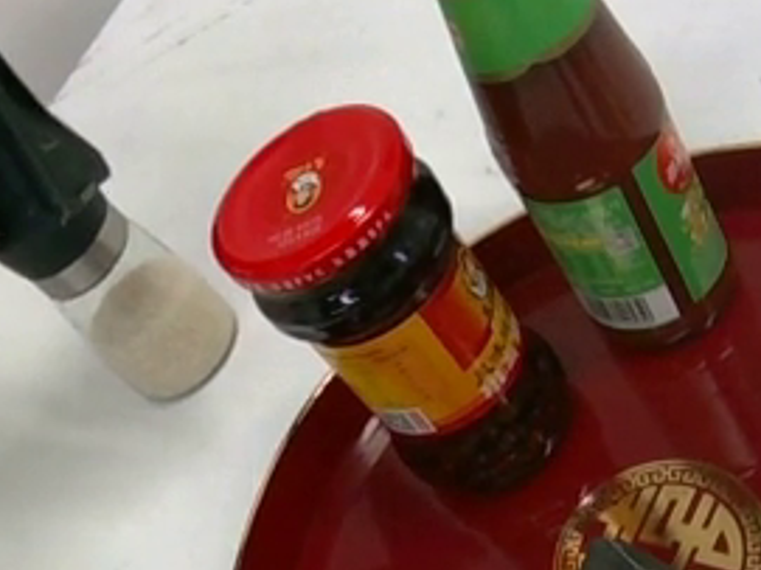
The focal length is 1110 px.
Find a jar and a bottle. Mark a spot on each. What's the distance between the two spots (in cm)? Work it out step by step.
Jar: pixel (332, 228), depth ≈ 30.2 cm
Bottle: pixel (593, 158), depth ≈ 32.1 cm
Gap across the image ≈ 8.0 cm
Depth gap = 32.1 - 30.2 = 1.9 cm
Distance = sqrt(gap across the image^2 + depth gap^2) = sqrt(8.0^2 + 1.9^2) = 8.2 cm
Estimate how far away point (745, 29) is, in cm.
45.5
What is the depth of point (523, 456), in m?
0.38
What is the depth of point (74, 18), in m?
0.89
